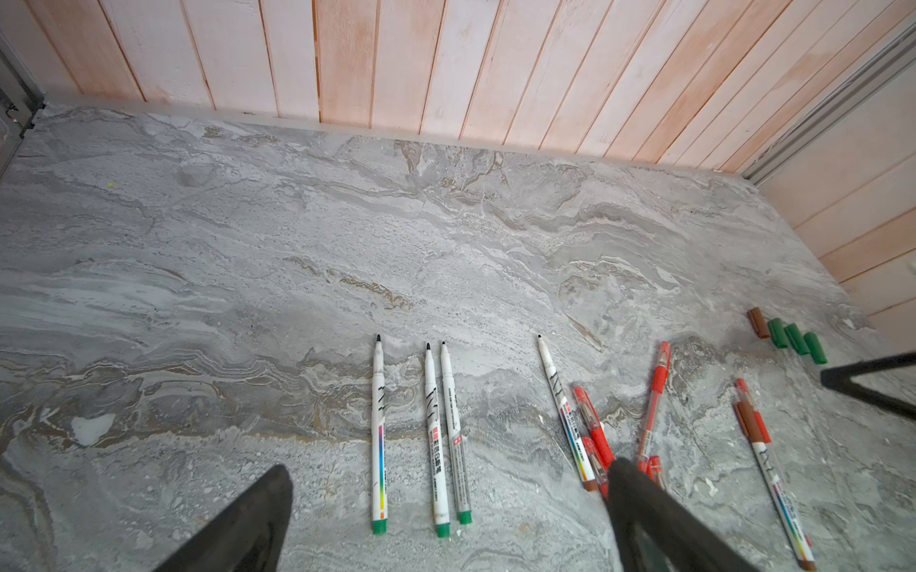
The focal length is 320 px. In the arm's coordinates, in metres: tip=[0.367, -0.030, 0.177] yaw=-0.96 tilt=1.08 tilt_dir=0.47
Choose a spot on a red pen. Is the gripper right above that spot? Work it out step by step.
Red pen: pixel (660, 378)
Spot straight below the gripper: (391, 503)
Offset right in the picture ≈ 0.266 m
Offset up in the picture ≈ 0.107 m
Picture right, in the arm's axes = (cos(yaw), sin(yaw)) = (cos(-0.96), sin(-0.96)) = (0.574, -0.819)
Picture up, in the arm's axes = (-sin(yaw), cos(yaw)) = (0.819, 0.574)
Move = offset right × picture right + offset up × picture up = 0.266 × (0.574, -0.819) + 0.107 × (0.819, 0.574) = (0.240, -0.156) m
New position = tip + move = (0.367, -0.030) + (0.240, -0.156) = (0.607, -0.186) m
Length of the move = √(0.240² + (-0.156)²) = 0.286 m
Lined up (within 0.02 m)? 0.286 ≥ 0.02, so no
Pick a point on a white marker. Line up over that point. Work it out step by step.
White marker: pixel (567, 418)
Spot straight below the gripper: (391, 503)
Offset right in the picture ≈ 0.148 m
Offset up in the picture ≈ 0.062 m
Picture right, in the arm's axes = (cos(yaw), sin(yaw)) = (cos(-0.96), sin(-0.96)) = (0.574, -0.819)
Picture up, in the arm's axes = (-sin(yaw), cos(yaw)) = (0.819, 0.574)
Move = offset right × picture right + offset up × picture up = 0.148 × (0.574, -0.819) + 0.062 × (0.819, 0.574) = (0.136, -0.086) m
New position = tip + move = (0.367, -0.030) + (0.136, -0.086) = (0.503, -0.116) m
Length of the move = √(0.136² + (-0.086)²) = 0.161 m
Lined up before the move (within 0.02 m)? 0.161 ≥ 0.02, so no
